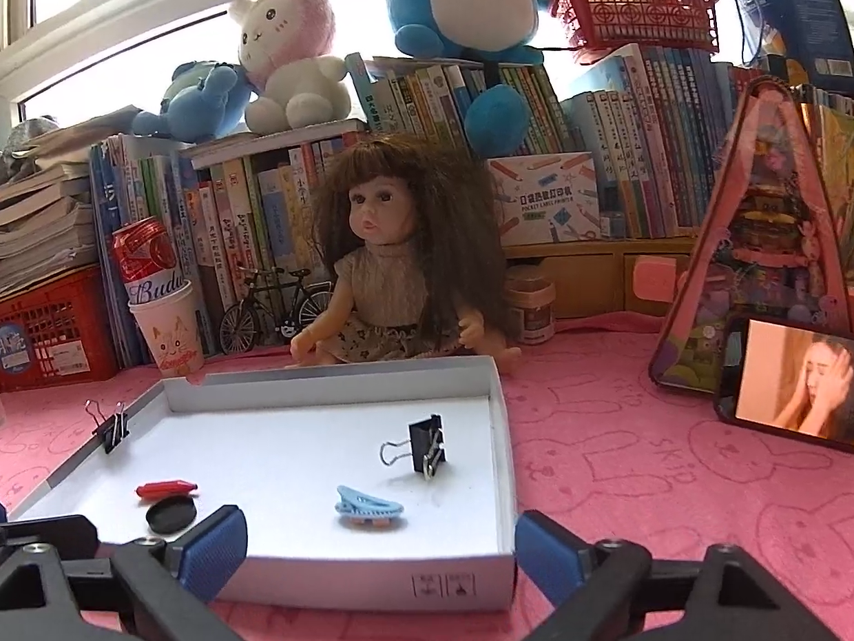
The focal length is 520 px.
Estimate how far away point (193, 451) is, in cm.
38.3
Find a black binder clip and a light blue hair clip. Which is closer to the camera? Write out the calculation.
Black binder clip: pixel (424, 434), depth ≈ 31.1 cm
Light blue hair clip: pixel (359, 509), depth ≈ 27.9 cm
Comparison: 27.9 < 31.1
Closer: light blue hair clip
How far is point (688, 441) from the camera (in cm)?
30.7
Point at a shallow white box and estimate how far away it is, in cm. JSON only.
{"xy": [271, 444], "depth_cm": 37.9}
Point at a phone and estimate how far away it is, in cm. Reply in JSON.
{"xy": [784, 366], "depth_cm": 28.2}
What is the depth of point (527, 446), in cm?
33.6
